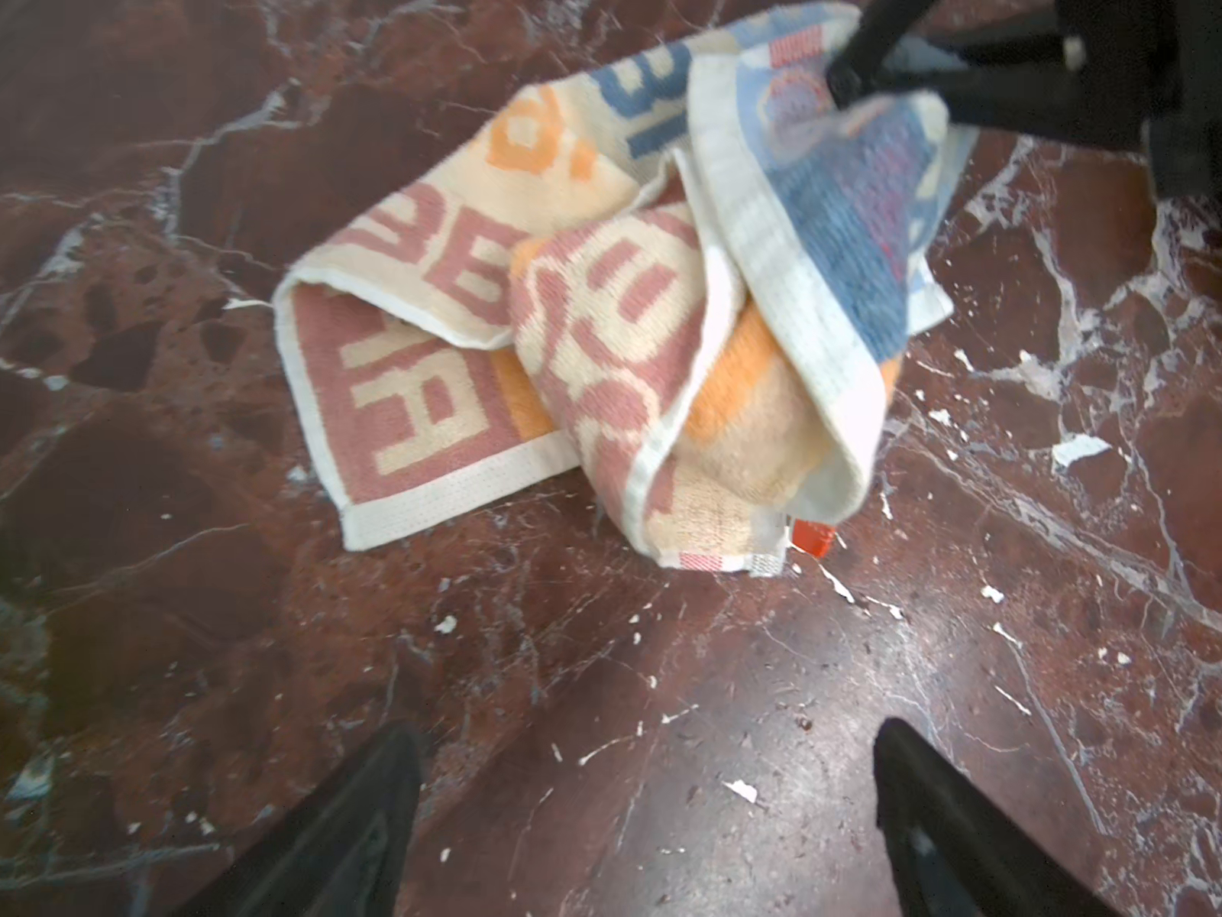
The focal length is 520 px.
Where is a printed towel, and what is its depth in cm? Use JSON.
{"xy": [638, 297], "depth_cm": 13.8}
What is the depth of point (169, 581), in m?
0.17
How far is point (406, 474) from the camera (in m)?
0.18
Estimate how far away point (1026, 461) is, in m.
0.21
